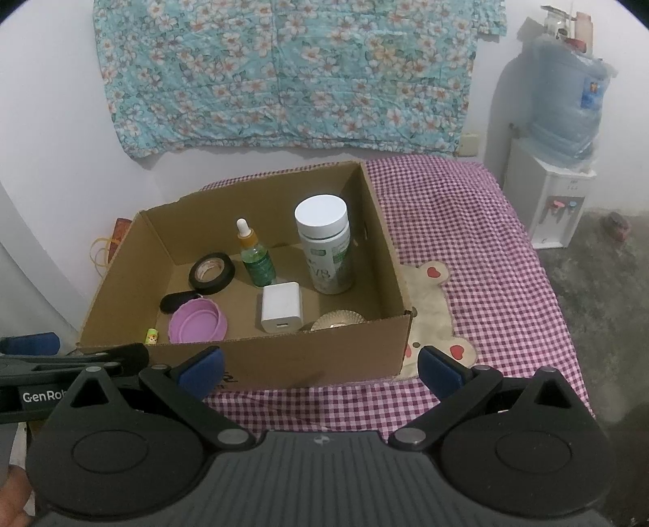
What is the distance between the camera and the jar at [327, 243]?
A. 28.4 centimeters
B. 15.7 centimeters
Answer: A
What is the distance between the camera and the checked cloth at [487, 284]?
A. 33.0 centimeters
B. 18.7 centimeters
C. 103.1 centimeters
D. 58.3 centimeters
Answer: A
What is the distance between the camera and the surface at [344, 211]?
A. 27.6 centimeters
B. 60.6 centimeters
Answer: A
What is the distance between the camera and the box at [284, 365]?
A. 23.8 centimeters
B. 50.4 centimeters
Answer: A
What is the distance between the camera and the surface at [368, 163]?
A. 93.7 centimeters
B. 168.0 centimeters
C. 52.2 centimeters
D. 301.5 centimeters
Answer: C
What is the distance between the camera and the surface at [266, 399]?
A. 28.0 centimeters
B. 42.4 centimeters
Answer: A
